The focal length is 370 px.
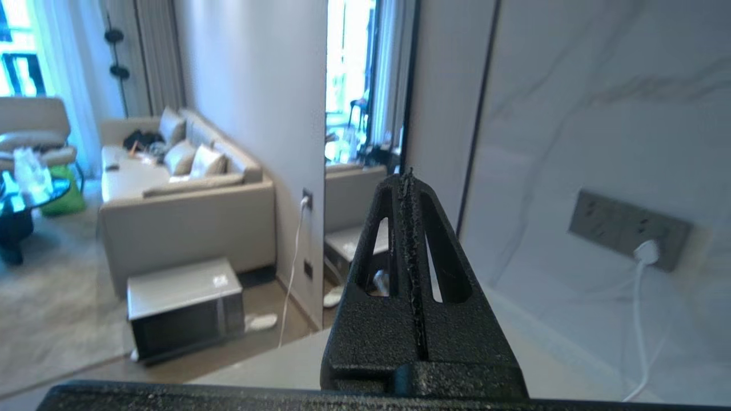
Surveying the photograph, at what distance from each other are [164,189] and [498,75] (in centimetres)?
161.3

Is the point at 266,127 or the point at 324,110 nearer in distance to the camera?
the point at 324,110

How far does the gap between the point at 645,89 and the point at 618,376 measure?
1.683 ft

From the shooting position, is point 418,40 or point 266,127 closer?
point 418,40

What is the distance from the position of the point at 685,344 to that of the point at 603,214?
0.779 ft

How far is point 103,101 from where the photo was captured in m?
3.347

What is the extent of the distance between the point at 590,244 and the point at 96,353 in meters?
1.955

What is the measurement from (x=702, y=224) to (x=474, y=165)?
0.435 metres

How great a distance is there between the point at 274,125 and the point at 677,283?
65.68 inches

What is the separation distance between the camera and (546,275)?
0.776 meters

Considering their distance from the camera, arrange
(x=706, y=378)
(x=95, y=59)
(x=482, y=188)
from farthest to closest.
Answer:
(x=95, y=59), (x=482, y=188), (x=706, y=378)

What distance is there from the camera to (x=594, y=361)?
714 mm

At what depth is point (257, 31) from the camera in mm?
1859

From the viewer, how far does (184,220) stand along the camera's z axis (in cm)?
178.6

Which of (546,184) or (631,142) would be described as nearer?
(631,142)

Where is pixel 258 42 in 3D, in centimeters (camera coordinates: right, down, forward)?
(-56.5, -82.2, 186.2)

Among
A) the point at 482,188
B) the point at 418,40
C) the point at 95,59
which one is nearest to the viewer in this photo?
the point at 482,188

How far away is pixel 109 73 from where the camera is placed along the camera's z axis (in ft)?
10.864

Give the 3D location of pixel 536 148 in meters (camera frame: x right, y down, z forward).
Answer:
(0.337, -0.114, 0.747)

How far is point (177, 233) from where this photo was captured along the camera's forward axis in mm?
1787

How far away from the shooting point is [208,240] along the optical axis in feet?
6.175

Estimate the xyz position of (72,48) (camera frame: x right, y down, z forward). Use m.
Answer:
(-2.544, -1.331, 3.121)

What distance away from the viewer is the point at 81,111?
325.4cm
